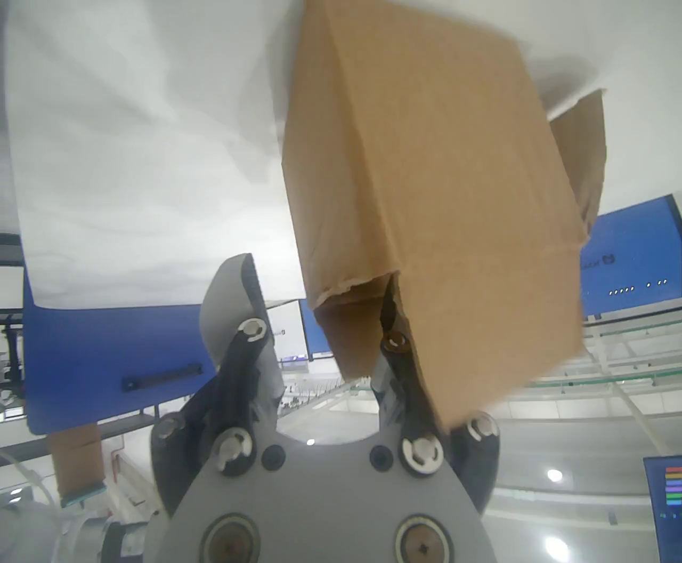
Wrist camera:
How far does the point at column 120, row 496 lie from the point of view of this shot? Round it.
~511 cm
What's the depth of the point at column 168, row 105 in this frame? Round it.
~9 cm
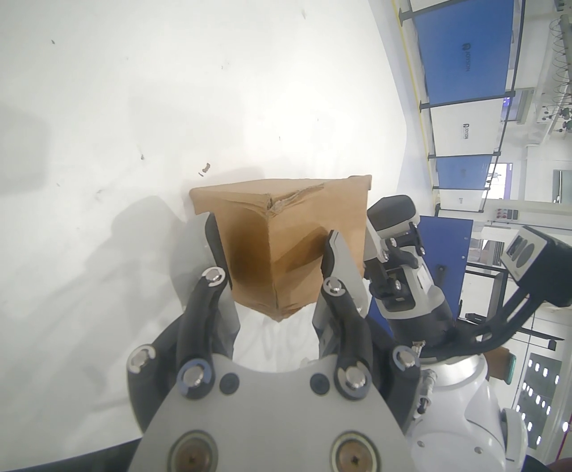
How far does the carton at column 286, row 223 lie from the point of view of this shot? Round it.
~11 cm
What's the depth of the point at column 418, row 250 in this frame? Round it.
~21 cm
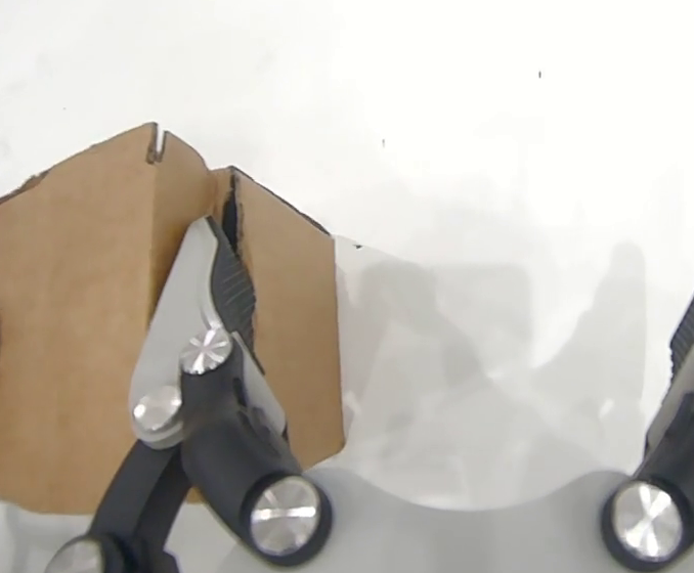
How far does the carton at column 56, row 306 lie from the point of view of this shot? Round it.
~13 cm
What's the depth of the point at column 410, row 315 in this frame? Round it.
~20 cm
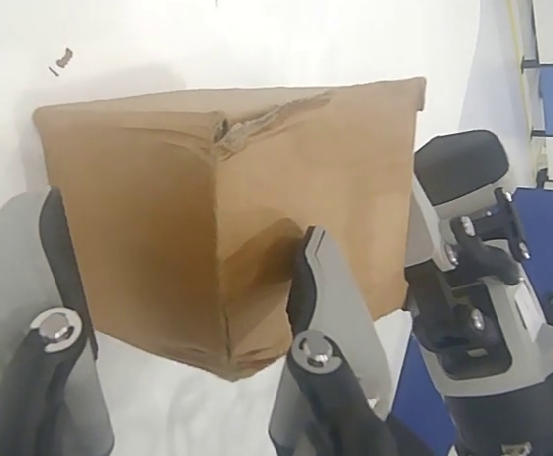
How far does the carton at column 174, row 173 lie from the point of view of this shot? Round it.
~11 cm
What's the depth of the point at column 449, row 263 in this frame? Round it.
~18 cm
